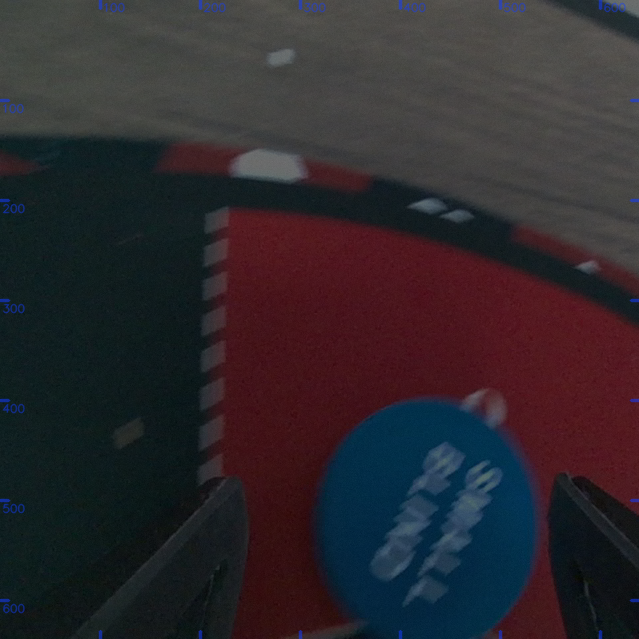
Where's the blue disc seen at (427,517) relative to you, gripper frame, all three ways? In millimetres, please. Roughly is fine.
6 mm right, 11 mm down and 8 mm forward, gripper frame.

